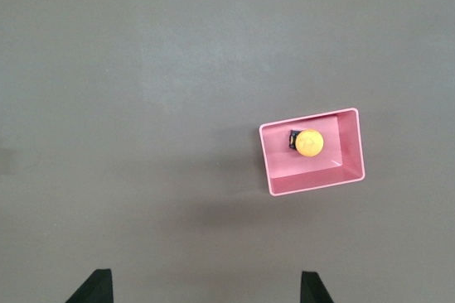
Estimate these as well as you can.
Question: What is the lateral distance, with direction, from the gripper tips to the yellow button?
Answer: 4.8 inches to the right

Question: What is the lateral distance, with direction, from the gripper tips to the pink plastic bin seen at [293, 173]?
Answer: 4.7 inches to the right

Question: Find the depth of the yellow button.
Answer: 17.7 inches

